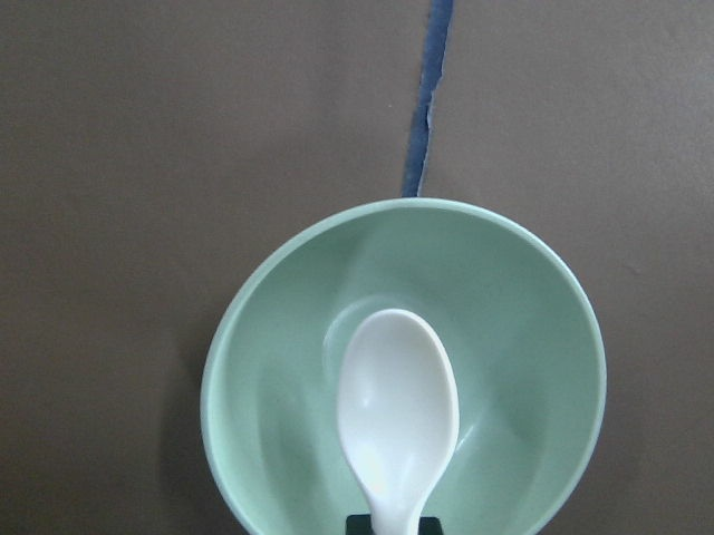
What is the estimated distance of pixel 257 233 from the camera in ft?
0.69

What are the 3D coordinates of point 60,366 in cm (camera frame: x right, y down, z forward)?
(-12.0, 3.9, 20.9)

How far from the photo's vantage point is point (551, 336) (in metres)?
0.19

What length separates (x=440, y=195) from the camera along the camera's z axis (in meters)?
0.22

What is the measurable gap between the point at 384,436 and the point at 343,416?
0.01 m

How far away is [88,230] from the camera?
203 mm

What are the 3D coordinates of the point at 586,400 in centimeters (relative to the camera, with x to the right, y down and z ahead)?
(7.9, 4.5, 18.0)

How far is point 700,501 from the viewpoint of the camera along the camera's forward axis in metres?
0.26

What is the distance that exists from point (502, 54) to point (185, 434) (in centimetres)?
20.6

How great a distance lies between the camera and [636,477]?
0.25 m

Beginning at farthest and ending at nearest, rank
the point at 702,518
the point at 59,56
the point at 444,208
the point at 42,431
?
the point at 702,518, the point at 42,431, the point at 59,56, the point at 444,208

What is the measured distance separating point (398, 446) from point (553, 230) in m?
0.13

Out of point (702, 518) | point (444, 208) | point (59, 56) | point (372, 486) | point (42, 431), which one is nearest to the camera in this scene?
point (372, 486)

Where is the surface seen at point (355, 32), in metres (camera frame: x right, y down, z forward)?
(-0.001, -0.093, 0.203)

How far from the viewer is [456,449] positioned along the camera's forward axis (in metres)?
0.21

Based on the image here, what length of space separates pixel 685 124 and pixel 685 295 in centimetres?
7.7

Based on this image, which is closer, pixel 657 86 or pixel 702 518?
pixel 657 86

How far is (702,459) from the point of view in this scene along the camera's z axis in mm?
253

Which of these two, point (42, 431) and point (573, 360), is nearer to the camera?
point (573, 360)

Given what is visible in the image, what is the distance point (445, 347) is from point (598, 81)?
129 mm

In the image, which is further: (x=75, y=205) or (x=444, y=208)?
(x=75, y=205)

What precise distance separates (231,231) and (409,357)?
0.315ft

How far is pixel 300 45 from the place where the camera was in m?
0.20
